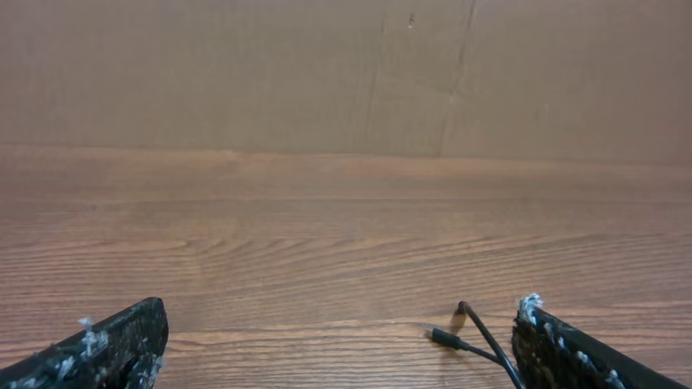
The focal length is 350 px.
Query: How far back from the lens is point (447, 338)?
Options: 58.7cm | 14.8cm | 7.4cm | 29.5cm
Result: 29.5cm
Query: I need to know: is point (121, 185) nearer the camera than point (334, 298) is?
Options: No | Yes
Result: No
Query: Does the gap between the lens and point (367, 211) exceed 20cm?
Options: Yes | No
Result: Yes
